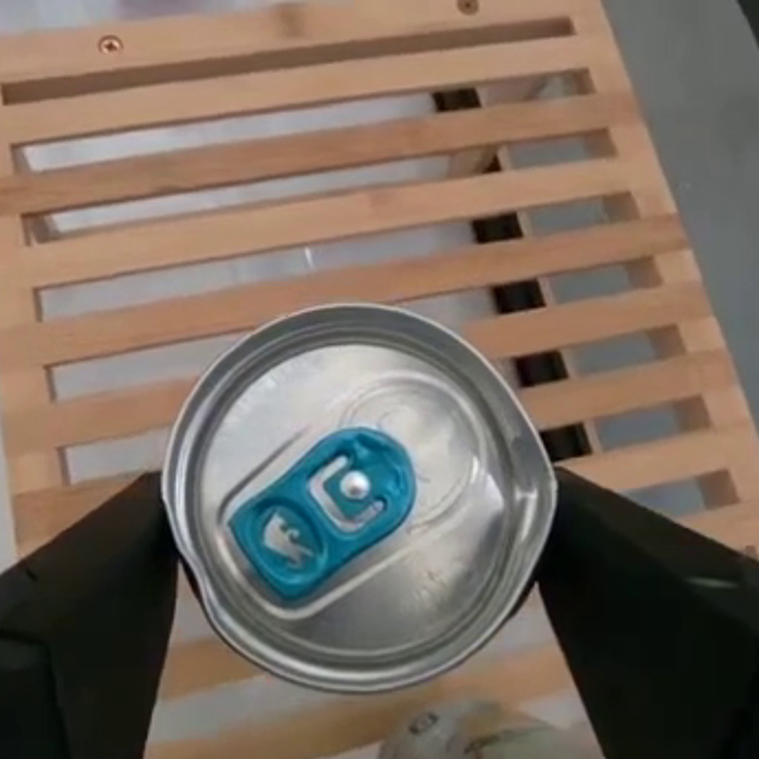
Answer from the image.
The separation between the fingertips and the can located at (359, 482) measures 1.7 centimetres.
